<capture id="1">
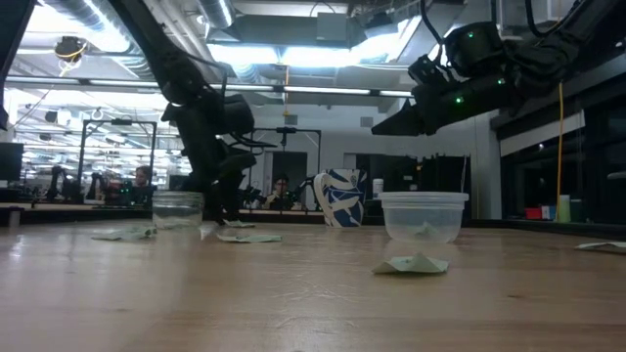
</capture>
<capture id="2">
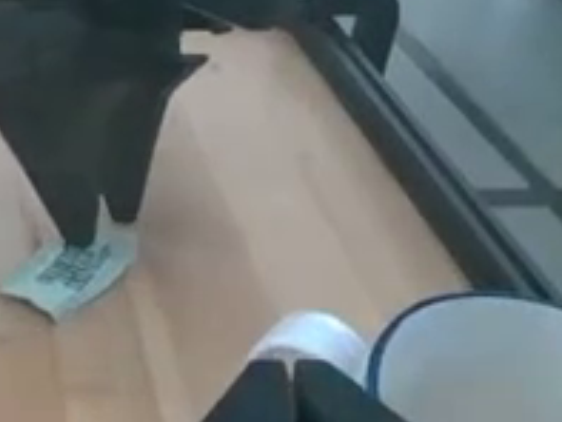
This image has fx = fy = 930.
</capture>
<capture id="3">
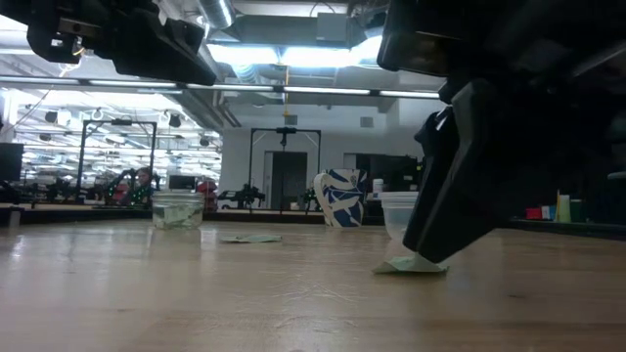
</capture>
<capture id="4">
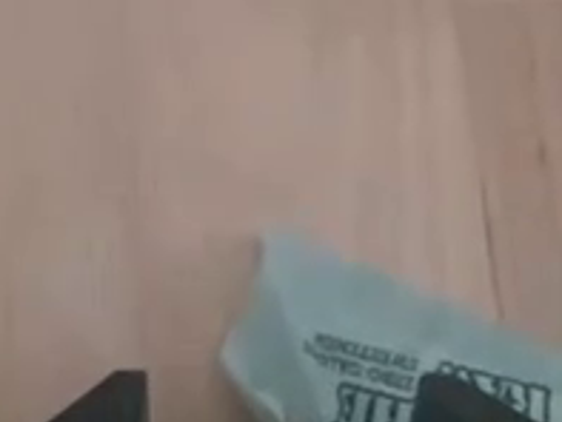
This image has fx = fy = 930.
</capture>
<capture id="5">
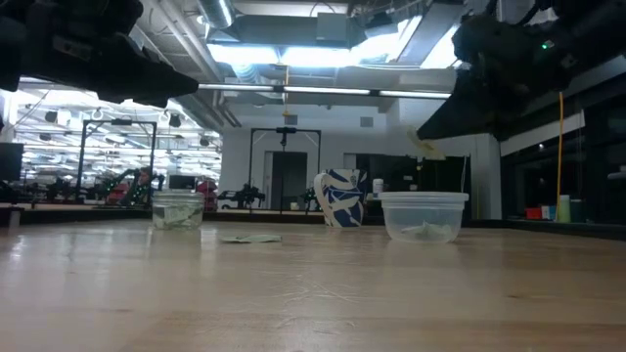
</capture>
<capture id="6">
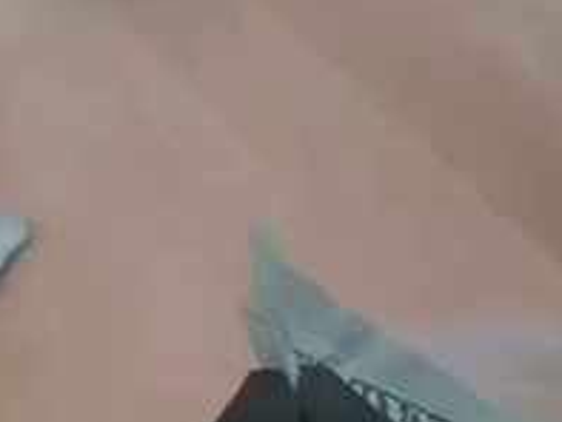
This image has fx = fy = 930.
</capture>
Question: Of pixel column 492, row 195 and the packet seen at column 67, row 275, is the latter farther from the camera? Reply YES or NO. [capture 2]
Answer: NO

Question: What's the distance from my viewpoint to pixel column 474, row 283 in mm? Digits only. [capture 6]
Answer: 270

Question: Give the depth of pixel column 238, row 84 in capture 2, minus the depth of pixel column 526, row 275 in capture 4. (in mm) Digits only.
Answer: 415

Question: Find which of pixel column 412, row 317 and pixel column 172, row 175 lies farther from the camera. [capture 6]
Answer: pixel column 172, row 175

